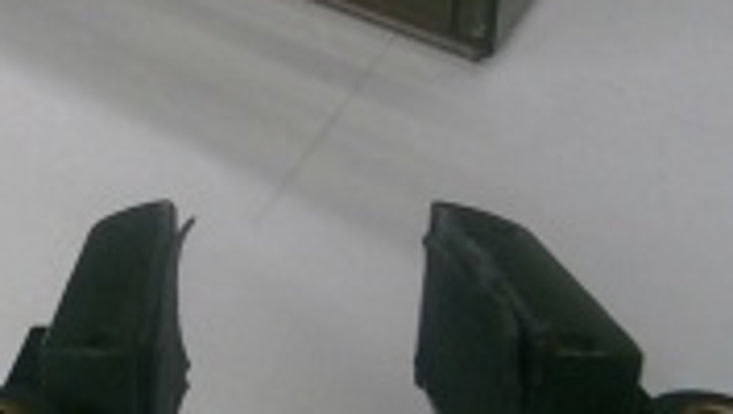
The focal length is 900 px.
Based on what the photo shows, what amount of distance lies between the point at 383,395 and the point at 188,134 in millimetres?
69

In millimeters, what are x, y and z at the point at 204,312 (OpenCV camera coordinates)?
(-29, 19, 160)

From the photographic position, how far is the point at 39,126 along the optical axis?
0.612 ft

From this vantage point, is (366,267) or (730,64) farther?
(730,64)

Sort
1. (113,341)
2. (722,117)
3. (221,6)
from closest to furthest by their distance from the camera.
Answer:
(113,341) < (722,117) < (221,6)

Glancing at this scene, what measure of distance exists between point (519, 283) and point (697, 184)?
98 millimetres

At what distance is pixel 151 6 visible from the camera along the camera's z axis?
204 millimetres

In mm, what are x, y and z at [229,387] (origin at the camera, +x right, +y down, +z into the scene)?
(-24, 31, 152)

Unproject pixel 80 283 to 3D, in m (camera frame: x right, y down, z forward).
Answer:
(-0.027, 0.007, 0.082)

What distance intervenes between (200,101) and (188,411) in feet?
0.226

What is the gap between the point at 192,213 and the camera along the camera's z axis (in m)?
0.173

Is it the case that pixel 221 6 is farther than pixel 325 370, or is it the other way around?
pixel 221 6

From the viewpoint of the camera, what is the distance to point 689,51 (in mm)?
188

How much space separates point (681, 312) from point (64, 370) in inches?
4.53

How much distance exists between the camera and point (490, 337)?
8.4cm

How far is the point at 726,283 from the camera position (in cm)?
16.0

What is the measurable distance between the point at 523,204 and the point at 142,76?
0.085m

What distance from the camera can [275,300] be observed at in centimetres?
16.1

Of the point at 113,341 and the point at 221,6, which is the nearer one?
the point at 113,341

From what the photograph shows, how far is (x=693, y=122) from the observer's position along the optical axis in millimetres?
179

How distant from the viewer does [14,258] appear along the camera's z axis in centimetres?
16.8

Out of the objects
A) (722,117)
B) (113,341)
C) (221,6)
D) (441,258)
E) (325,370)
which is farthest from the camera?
(221,6)

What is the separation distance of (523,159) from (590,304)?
9.6cm
